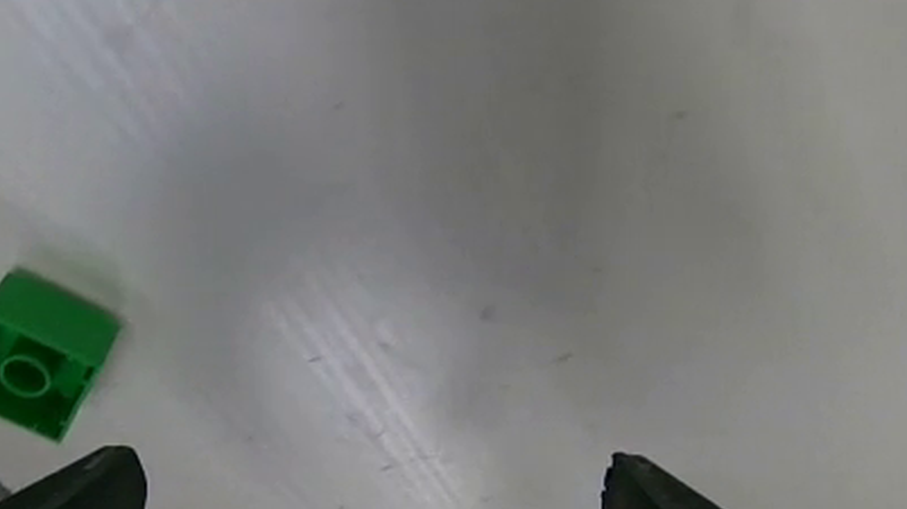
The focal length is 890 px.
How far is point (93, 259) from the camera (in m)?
0.231
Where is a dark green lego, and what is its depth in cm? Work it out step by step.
Position in the image: (39, 342)
Opposite edges: (5, 418), (63, 290)
Size in pixels = sqrt((63 - 5)^2 + (418 - 290)^2) = 141 px
True size ≈ 3.7 cm
Distance from the camera = focal length * true size / size in pixels = 890 * 3.7 / 141 = 23.4 cm
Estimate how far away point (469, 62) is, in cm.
19.9
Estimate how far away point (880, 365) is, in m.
0.247
